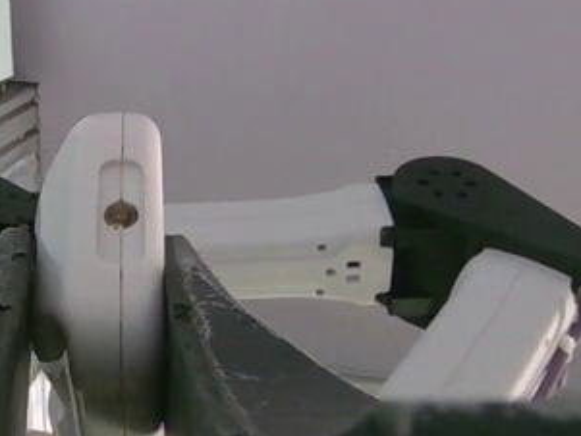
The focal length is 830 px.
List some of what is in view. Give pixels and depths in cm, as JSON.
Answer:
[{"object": "remote", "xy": [105, 176], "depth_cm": 13.4}]

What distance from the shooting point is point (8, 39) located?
29.20 inches

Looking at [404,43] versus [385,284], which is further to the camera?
[404,43]

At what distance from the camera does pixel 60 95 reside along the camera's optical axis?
2.632ft

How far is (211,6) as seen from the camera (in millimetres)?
766

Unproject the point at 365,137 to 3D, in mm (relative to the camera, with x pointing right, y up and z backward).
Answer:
(66, 76, -806)

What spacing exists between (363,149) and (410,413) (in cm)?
77.7

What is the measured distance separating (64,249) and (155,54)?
683 mm

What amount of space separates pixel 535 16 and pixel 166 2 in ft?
1.06

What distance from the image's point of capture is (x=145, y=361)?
0.406 ft

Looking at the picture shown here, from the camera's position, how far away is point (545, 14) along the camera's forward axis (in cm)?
75.8

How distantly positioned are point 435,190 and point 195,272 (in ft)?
1.34

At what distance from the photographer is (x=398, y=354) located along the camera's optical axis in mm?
894

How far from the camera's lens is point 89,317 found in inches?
4.80

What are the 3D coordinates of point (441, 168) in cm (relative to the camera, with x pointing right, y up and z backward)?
(8.9, 3.1, -54.0)

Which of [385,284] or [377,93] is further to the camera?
[377,93]

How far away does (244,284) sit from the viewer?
51.8 centimetres

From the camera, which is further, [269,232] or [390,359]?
[390,359]
